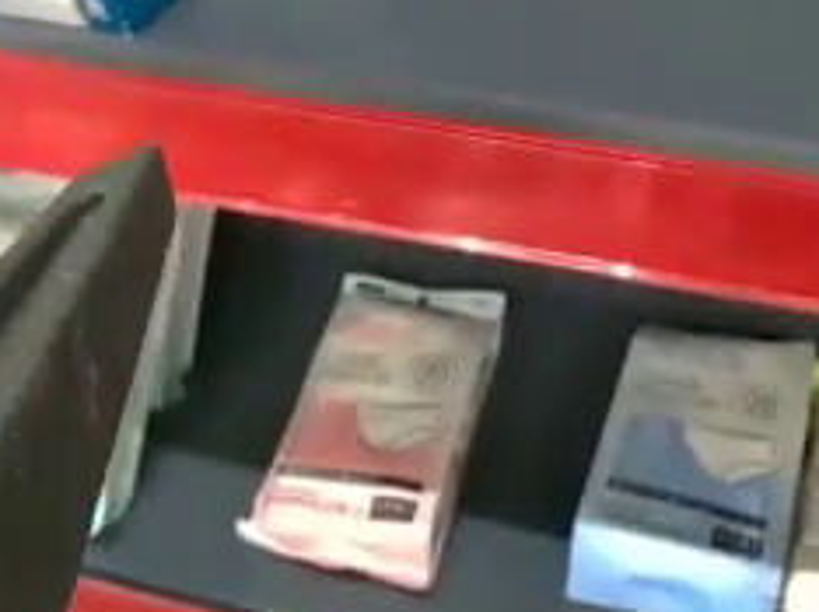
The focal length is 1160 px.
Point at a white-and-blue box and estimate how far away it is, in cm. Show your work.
Location: (701, 456)
Edge pixels: (596, 460), (796, 496)
Size in pixels = sqrt((796 - 596)**2 + (496 - 460)**2) = 203 px
Actual size ~ 11.8 cm
Depth = focal length * actual size / size in pixels = 1160 * 11.8 / 203 = 67.4 cm
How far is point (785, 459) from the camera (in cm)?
69.2
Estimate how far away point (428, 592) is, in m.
0.68
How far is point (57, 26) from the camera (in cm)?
37.3
